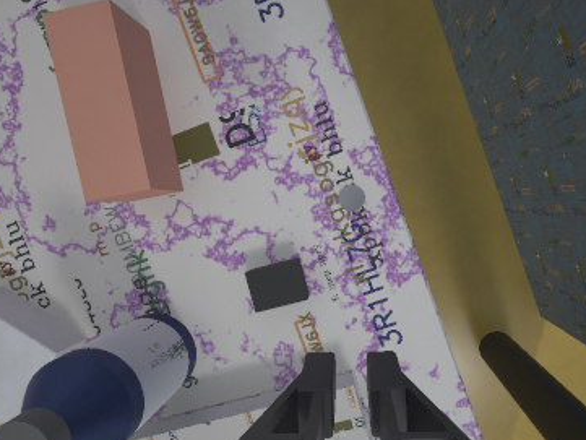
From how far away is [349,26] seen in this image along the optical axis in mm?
1093

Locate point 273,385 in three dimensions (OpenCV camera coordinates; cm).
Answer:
(-1.3, 12.3, 32.3)

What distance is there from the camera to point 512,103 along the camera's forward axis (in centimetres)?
79.0

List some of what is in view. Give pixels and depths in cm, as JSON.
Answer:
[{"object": "bottle", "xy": [93, 398], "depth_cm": 23.1}, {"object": "coin", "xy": [351, 198], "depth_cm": 30.7}, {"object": "book", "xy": [213, 427], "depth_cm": 30.1}, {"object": "block", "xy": [276, 284], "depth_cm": 30.4}]

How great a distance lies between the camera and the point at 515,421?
3.484 feet

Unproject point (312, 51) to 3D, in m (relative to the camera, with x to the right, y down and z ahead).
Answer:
(0.015, -0.117, 0.309)

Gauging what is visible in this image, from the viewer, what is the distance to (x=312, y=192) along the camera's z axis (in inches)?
12.32

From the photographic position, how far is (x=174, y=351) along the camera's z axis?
0.300 metres

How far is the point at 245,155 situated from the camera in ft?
1.049

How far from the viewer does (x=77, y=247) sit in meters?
0.343

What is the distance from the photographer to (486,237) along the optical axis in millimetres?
1057
